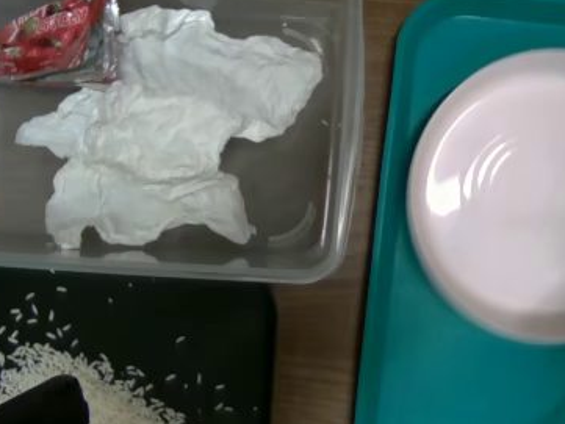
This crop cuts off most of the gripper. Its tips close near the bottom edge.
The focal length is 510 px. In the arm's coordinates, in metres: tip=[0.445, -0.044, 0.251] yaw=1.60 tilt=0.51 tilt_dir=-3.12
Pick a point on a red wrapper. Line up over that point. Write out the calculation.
Red wrapper: pixel (53, 46)
Going straight down, the gripper lands at: (328, 294)
Offset right in the image ≈ -0.173 m
Offset up in the image ≈ 0.157 m
Image right, in the arm's axes = (cos(yaw), sin(yaw)) = (cos(1.60), sin(1.60)) = (-0.029, 1.000)
Image up, in the arm's axes = (-sin(yaw), cos(yaw)) = (-1.000, -0.029)
Move = offset right * image right + offset up * image up = -0.173 * (-0.029, 1.000) + 0.157 * (-1.000, -0.029) = (-0.152, -0.178) m
New position = tip + move = (0.445, -0.044) + (-0.152, -0.178) = (0.293, -0.222) m
Length of the move = sqrt((-0.152)^2 + (-0.178)^2) = 0.234 m
Lined up to begin with (within 0.02 m)? 0.234 >= 0.02, so no
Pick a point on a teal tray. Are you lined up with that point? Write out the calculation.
Teal tray: pixel (467, 393)
Going straight down, the gripper lands at: (328, 294)
Offset right in the image ≈ 0.094 m
Offset up in the image ≈ -0.067 m
Image right, in the arm's axes = (cos(yaw), sin(yaw)) = (cos(1.60), sin(1.60)) = (-0.029, 1.000)
Image up, in the arm's axes = (-sin(yaw), cos(yaw)) = (-1.000, -0.029)
Move = offset right * image right + offset up * image up = 0.094 * (-0.029, 1.000) + (-0.067) * (-1.000, -0.029) = (0.064, 0.096) m
New position = tip + move = (0.445, -0.044) + (0.064, 0.096) = (0.509, 0.052) m
Length of the move = sqrt(0.064^2 + 0.096^2) = 0.115 m
Lined up (within 0.02 m)? 0.115 >= 0.02, so no
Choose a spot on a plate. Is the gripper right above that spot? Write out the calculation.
Plate: pixel (554, 182)
Going straight down, the gripper lands at: (328, 294)
Offset right in the image ≈ 0.153 m
Offset up in the image ≈ 0.078 m
Image right, in the arm's axes = (cos(yaw), sin(yaw)) = (cos(1.60), sin(1.60)) = (-0.029, 1.000)
Image up, in the arm's axes = (-sin(yaw), cos(yaw)) = (-1.000, -0.029)
Move = offset right * image right + offset up * image up = 0.153 * (-0.029, 1.000) + 0.078 * (-1.000, -0.029) = (-0.082, 0.151) m
New position = tip + move = (0.445, -0.044) + (-0.082, 0.151) = (0.363, 0.107) m
Length of the move = sqrt((-0.082)^2 + 0.151^2) = 0.172 m
Lined up (within 0.02 m)? 0.172 >= 0.02, so no
